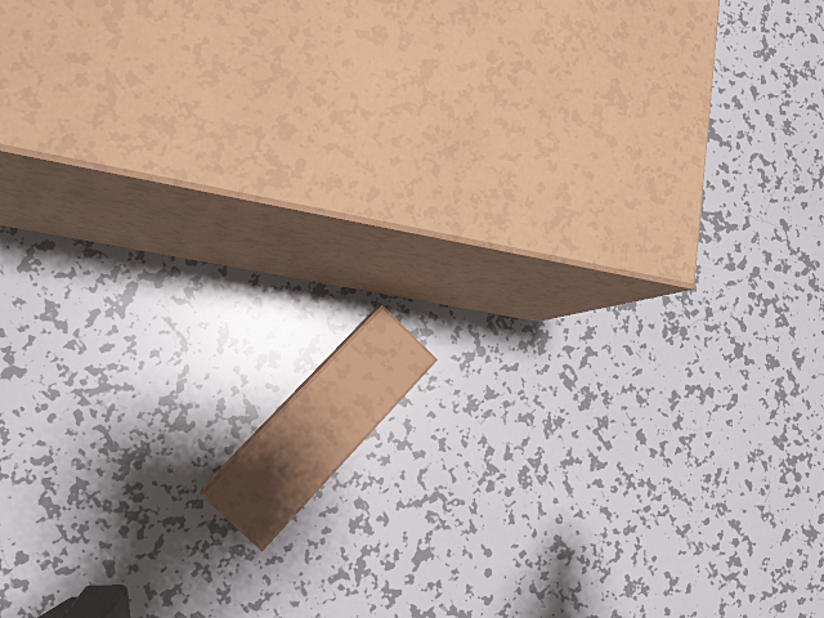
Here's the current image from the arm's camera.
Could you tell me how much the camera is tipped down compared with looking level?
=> 76 deg
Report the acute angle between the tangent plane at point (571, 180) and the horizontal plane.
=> 0 deg
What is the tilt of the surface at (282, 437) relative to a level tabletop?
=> 0 deg
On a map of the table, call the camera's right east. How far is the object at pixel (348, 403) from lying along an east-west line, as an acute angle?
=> 47 deg
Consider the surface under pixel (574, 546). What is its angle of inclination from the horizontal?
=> 0 deg
